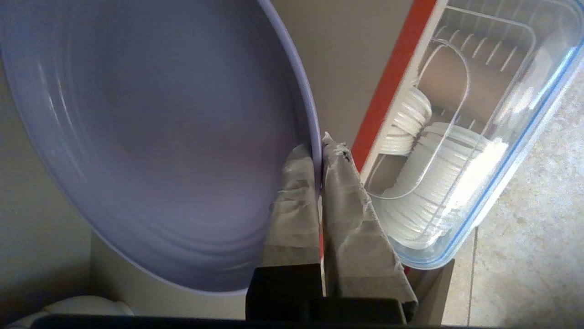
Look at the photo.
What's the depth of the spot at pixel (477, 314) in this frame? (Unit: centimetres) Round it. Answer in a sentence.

The z-distance from the camera to the spot at pixel (477, 314) is 60 centimetres.

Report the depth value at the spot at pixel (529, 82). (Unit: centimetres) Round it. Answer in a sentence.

Measured from the camera, the spot at pixel (529, 82) is 25 centimetres away.

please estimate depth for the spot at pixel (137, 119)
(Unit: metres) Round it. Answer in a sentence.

The estimated depth of the spot at pixel (137, 119) from the camera is 0.17 metres.

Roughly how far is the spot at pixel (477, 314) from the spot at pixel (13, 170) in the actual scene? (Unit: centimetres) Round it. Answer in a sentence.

The estimated distance from the spot at pixel (13, 170) to the spot at pixel (477, 314) is 78 centimetres.

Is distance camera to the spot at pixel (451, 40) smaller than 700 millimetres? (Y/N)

Y

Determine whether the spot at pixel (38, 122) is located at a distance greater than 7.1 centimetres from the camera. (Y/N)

Y

